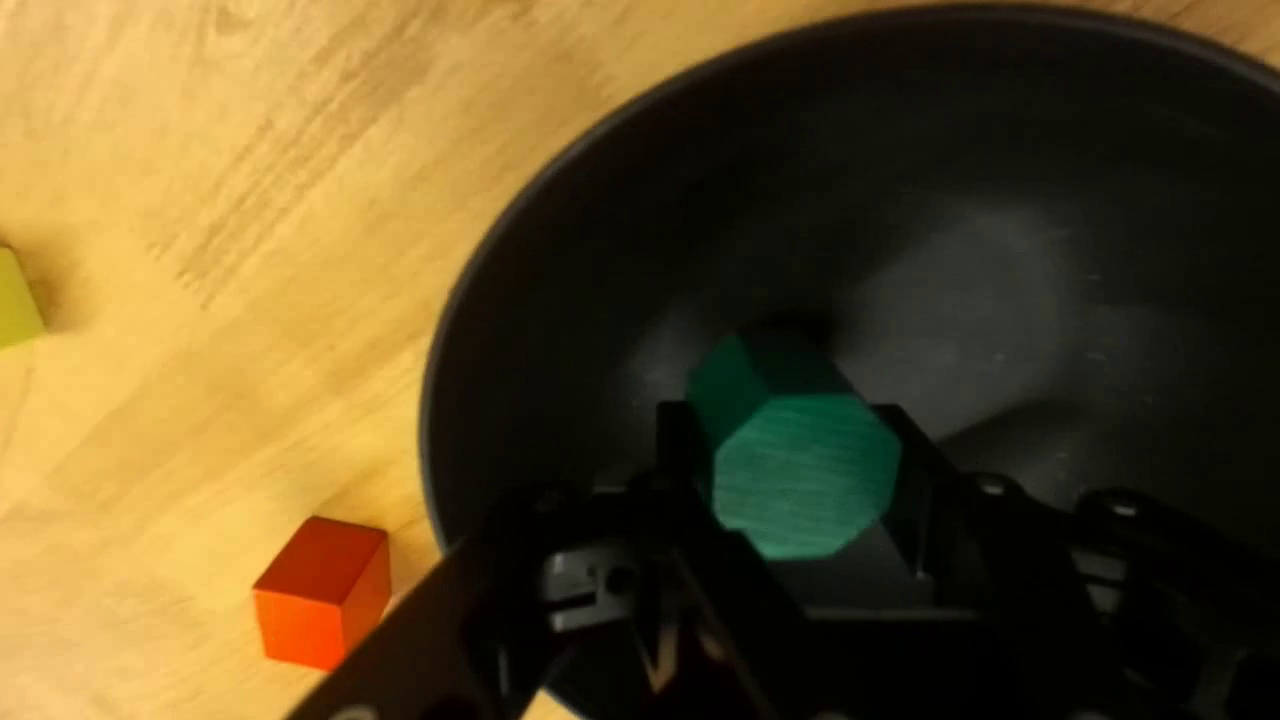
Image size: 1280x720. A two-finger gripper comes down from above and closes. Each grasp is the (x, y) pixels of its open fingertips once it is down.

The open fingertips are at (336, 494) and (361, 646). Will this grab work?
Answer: Yes

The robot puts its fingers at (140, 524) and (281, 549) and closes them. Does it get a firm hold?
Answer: No

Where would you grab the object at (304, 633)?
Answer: [[264, 559], [417, 583]]

